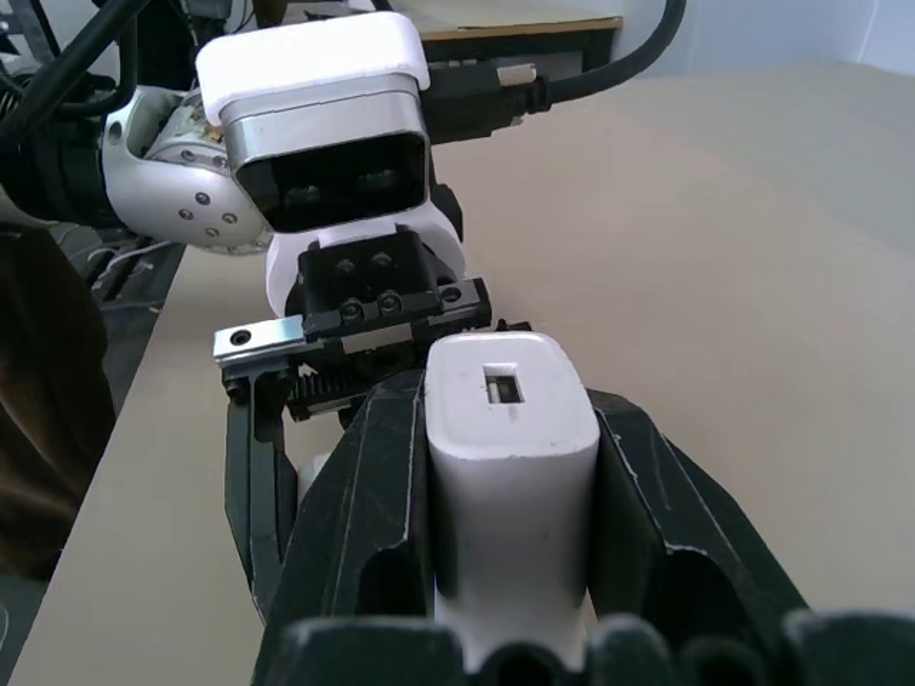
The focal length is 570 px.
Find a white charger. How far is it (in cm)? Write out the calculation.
Pixel: (512, 432)
Opposite edges: (439, 503), (589, 499)
Span in pixels = sqrt((589 - 439)**2 + (503 - 499)**2) = 150 px
Real span ~ 1.9 cm
Depth = focal length * real span / span in pixels = 570 * 1.9 / 150 = 7.2 cm
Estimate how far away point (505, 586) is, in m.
0.077
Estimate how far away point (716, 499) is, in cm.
6.5
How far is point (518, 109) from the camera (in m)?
0.141
